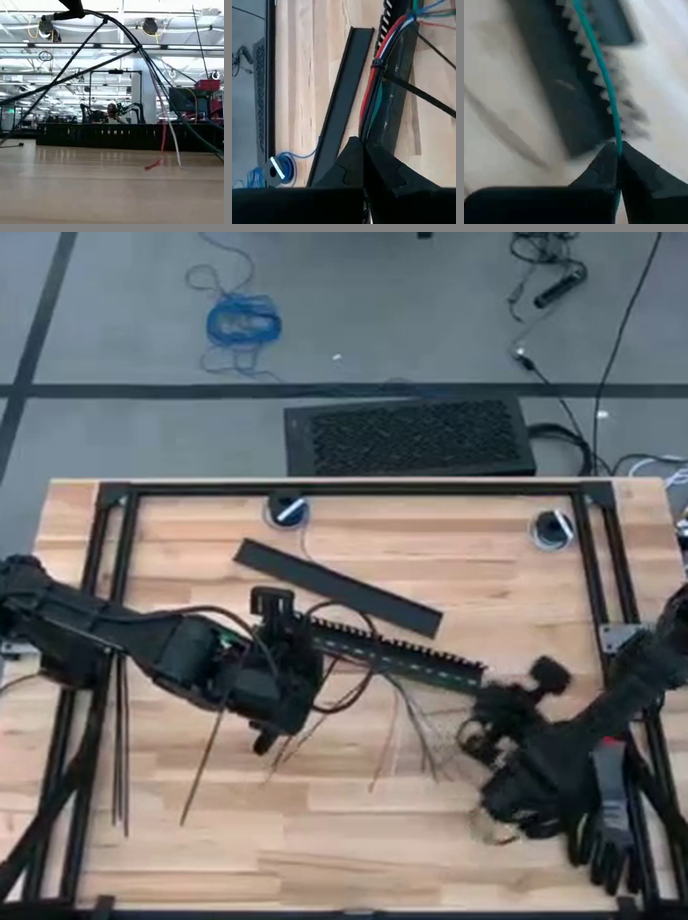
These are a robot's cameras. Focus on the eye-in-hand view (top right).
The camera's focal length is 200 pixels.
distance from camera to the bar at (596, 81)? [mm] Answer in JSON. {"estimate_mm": 191}
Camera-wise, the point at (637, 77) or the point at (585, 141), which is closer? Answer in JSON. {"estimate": "point at (585, 141)"}
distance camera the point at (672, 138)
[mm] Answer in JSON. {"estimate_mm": 211}
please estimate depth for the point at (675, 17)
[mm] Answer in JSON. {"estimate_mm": 295}
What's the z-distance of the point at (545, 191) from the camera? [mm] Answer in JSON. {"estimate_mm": 35}
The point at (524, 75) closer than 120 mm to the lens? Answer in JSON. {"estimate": false}
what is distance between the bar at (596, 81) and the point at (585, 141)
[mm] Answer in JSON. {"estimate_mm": 58}
